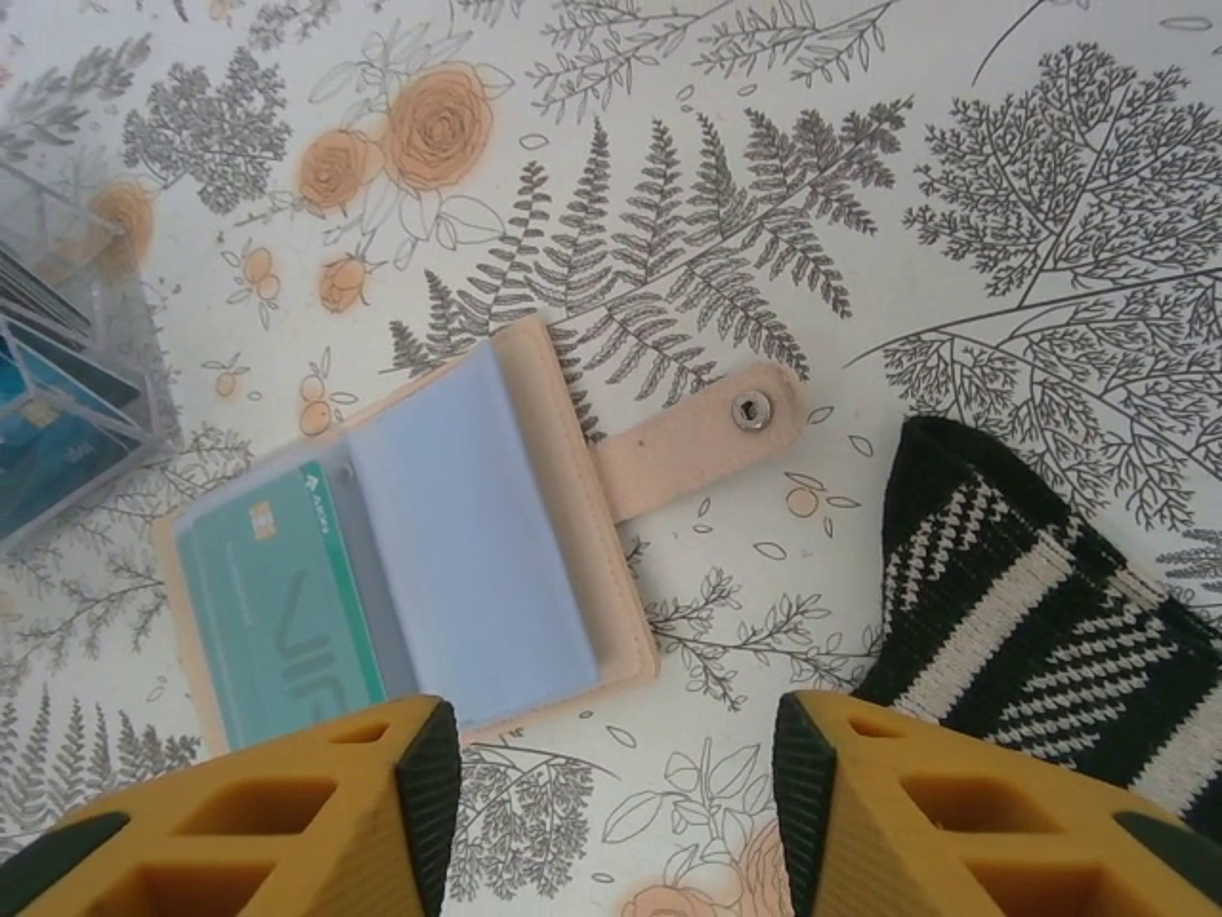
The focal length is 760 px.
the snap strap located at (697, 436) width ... 2.2 centimeters
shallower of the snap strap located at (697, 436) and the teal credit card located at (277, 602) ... The snap strap
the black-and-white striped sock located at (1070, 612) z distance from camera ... 15.0 centimeters
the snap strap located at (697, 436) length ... 5.7 centimeters
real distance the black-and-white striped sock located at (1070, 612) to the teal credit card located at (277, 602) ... 21.0 centimeters
